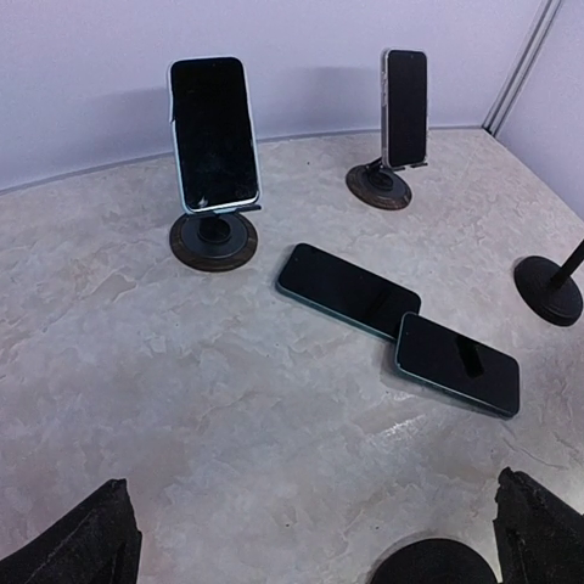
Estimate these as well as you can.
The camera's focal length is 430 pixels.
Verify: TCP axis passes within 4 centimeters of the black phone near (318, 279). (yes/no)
no

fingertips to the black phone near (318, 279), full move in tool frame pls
right: 0.8 centimeters, down: 9.1 centimeters, forward: 33.3 centimeters

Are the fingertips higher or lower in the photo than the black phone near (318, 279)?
lower

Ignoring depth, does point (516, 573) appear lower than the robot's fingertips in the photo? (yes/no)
yes

